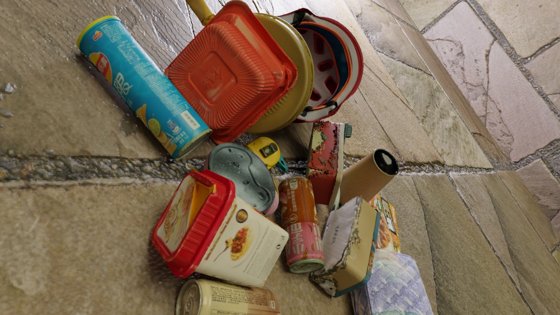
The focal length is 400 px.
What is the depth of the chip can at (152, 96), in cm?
57.2
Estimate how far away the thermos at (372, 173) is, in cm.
79.4
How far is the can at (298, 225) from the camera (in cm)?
64.1
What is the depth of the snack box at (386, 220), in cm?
85.0
